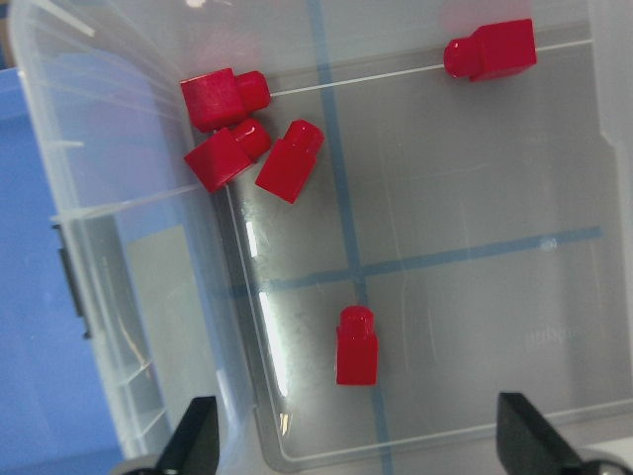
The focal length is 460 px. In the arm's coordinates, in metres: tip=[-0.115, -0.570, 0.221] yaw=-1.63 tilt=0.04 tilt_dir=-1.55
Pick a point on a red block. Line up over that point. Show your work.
Red block: at (499, 49)
Spot straight below the gripper: (327, 281)
Offset right in the picture ≈ 0.120 m
Offset up in the picture ≈ 0.168 m
Picture right, in the arm's axes = (cos(yaw), sin(yaw)) = (cos(-1.63), sin(-1.63)) = (-0.059, -0.998)
Picture up, in the arm's axes = (-sin(yaw), cos(yaw)) = (0.998, -0.059)
Move = offset right × picture right + offset up × picture up = 0.120 × (-0.059, -0.998) + 0.168 × (0.998, -0.059) = (0.161, -0.130) m
Goal = tip + move = (-0.115, -0.570) + (0.161, -0.130) = (0.046, -0.700) m
Length of the move = √(0.161² + (-0.130)²) = 0.207 m
Lined up before the move (within 0.02 m)? 0.207 ≥ 0.02, so no
